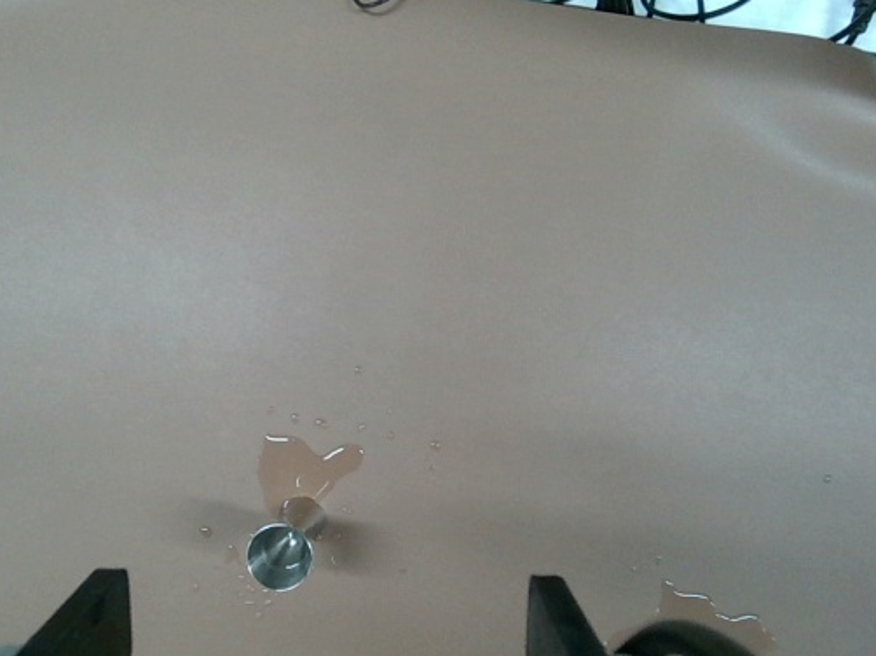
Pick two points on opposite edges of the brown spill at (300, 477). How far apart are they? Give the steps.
Real size ~ 7.4 cm
Edge pixels: (259, 477), (342, 477)
Size in pixels = 342 - 259 = 83 px
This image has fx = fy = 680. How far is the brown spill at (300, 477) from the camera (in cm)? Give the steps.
Depth = focal length * real size / size in pixels = 680 * 7.4 / 83 = 60.6 cm
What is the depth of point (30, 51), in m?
0.606
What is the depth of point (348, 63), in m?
0.600
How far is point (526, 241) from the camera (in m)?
0.596
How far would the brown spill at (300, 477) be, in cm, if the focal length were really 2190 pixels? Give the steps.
Depth = focal length * real size / size in pixels = 2190 * 7.4 / 83 = 195.3 cm
